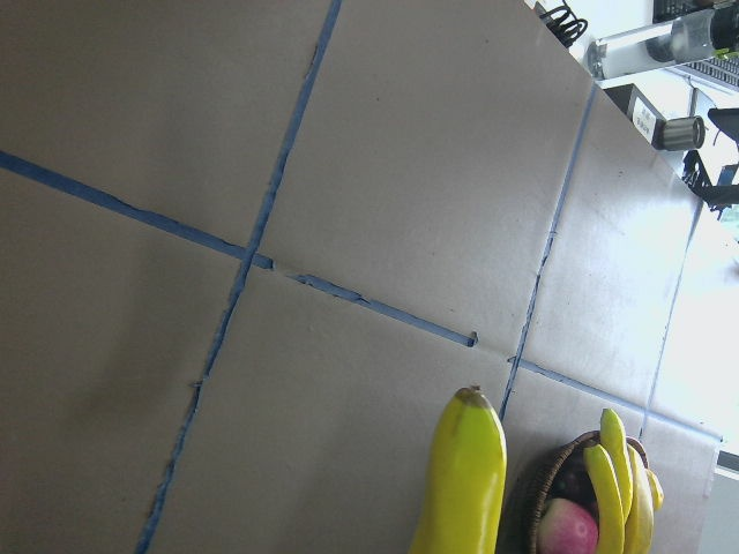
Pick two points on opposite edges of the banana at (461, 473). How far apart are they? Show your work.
True size: about 3.8 cm
Endpoints: (428, 467), (504, 483)
Size in pixels = sqrt((504 - 428)^2 + (483 - 467)^2) = 78 px
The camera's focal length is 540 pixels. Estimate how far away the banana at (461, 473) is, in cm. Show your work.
Distance = focal length * true size / size in pixels = 540 * 3.8 / 78 = 26.3 cm
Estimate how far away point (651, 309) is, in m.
0.905
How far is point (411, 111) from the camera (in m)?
0.541
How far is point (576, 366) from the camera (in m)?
0.771
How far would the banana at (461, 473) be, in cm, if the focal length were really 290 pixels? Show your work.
Distance = focal length * true size / size in pixels = 290 * 3.8 / 78 = 14.1 cm
